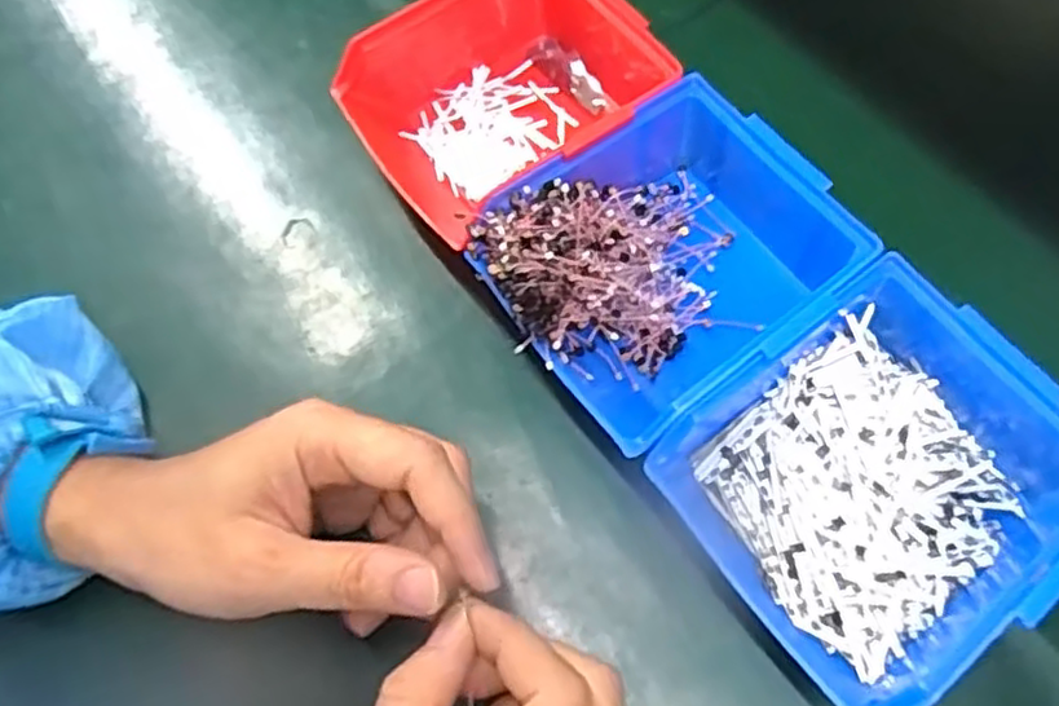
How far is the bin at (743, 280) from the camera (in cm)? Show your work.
Edges: (546, 368), (810, 162)
Actual span ≈ 15.0 cm
Span in pixels = √((810 - 546)² + (368 - 162)²) = 335 px
Focal length ≈ 830 px
Distance from the camera = focal length × actual span / span in pixels = 830 × 15.0 / 335 = 37.2 cm
